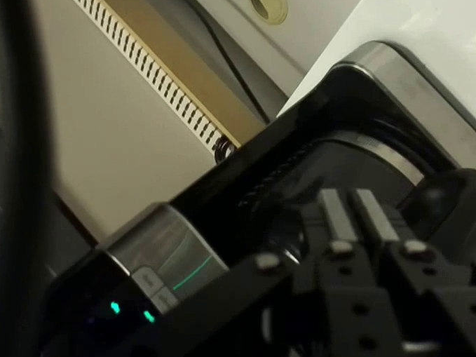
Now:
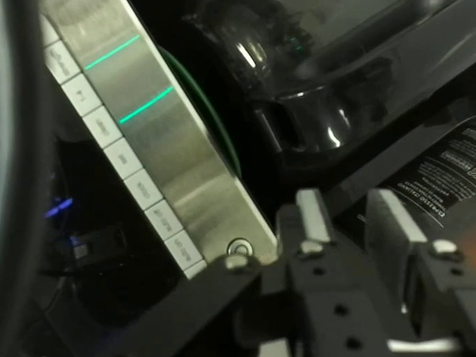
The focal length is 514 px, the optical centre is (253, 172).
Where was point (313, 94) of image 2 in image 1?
hidden
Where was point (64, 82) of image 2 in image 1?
hidden
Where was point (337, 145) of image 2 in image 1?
hidden
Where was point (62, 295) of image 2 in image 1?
out of view
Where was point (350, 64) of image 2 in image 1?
hidden
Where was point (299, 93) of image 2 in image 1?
hidden
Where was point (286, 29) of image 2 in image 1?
hidden
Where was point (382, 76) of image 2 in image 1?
hidden
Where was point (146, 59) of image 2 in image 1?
hidden
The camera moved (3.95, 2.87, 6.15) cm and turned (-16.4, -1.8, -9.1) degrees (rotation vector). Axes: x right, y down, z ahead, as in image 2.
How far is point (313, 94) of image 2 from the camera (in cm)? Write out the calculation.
Same point in image 1: hidden, so can't triangulate
Estimated depth ≈ 22.2 cm
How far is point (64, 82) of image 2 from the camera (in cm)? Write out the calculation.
Same point in image 1: hidden, so can't triangulate
Estimated depth ≈ 22.2 cm
